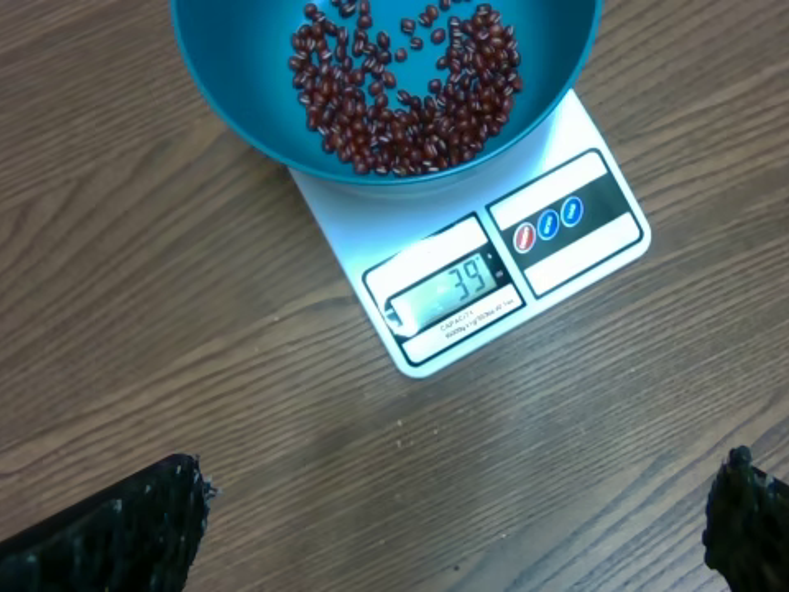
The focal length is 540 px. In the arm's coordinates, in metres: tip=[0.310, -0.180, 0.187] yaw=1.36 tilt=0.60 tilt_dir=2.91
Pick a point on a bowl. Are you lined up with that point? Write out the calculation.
Bowl: at (227, 114)
Where the gripper would land if lowered vertically: (459, 410)
Error right in the image ~ -0.088 m
Error up in the image ~ 0.114 m
Image right, in the arm's axes = (cos(yaw), sin(yaw)) = (cos(1.36), sin(1.36)) = (0.209, 0.978)
Image up, in the arm's axes = (-sin(yaw), cos(yaw)) = (-0.978, 0.209)
Move = error right * image right + error up * image up = -0.088 * (0.209, 0.978) + 0.114 * (-0.978, 0.209) = (-0.130, -0.062) m
Goal = tip + move = (0.310, -0.180) + (-0.130, -0.062) = (0.180, -0.242) m
Length of the move = sqrt((-0.130)**2 + (-0.062)**2) = 0.144 m
Lined up (within 0.02 m)? 0.144 >= 0.02, so no
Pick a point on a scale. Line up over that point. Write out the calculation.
Scale: at (605, 247)
Where the gripper would land if lowered vertically: (459, 410)
Error right in the image ~ 0.076 m
Error up in the image ~ 0.086 m
Image right, in the arm's axes = (cos(yaw), sin(yaw)) = (cos(1.36), sin(1.36)) = (0.209, 0.978)
Image up, in the arm's axes = (-sin(yaw), cos(yaw)) = (-0.978, 0.209)
Move = error right * image right + error up * image up = 0.076 * (0.209, 0.978) + 0.086 * (-0.978, 0.209) = (-0.068, 0.092) m
Goal = tip + move = (0.310, -0.180) + (-0.068, 0.092) = (0.242, -0.088) m
Length of the move = sqrt((-0.068)**2 + 0.092**2) = 0.114 m
Lined up to begin with (within 0.02 m)? 0.114 >= 0.02, so no
